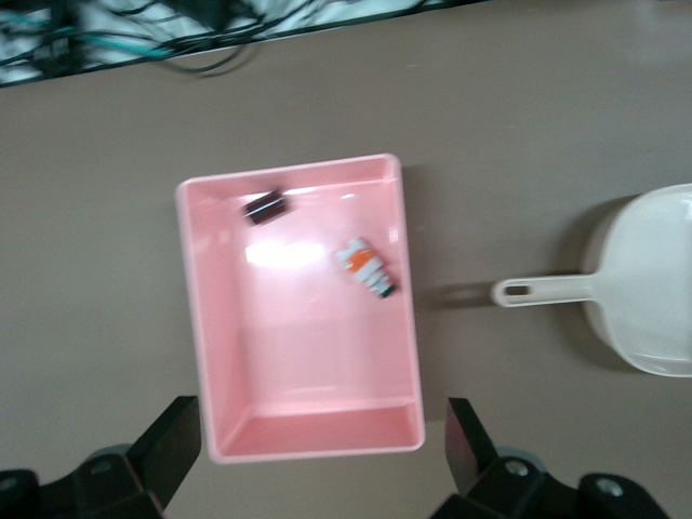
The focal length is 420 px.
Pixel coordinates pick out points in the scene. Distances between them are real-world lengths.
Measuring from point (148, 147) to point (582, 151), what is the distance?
56.9 cm

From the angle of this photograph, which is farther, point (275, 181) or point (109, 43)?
point (109, 43)

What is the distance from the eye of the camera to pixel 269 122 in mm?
553

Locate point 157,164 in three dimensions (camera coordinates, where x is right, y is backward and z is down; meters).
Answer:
(-0.261, -0.566, -0.135)

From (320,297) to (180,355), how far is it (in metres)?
0.212

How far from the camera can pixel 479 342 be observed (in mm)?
546

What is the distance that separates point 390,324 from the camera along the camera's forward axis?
55.3 centimetres

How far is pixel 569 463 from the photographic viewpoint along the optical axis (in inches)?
21.39

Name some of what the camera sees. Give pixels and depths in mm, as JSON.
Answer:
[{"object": "cylinder", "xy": [265, 207], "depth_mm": 539}, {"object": "block", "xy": [364, 267], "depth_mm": 533}, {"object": "bin", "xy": [279, 346], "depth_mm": 565}, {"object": "robots", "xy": [164, 452], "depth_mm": 123}]

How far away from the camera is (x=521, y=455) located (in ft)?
1.793

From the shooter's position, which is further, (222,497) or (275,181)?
(222,497)

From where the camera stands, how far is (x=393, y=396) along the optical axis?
21.91 inches

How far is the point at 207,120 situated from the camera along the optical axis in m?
0.559

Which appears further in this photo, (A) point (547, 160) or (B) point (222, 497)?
(B) point (222, 497)

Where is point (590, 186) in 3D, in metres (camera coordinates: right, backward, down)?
(0.307, -0.528, -0.099)

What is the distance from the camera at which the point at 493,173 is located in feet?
1.757

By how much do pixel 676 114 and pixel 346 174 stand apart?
418 mm

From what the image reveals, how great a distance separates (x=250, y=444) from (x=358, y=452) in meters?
0.134
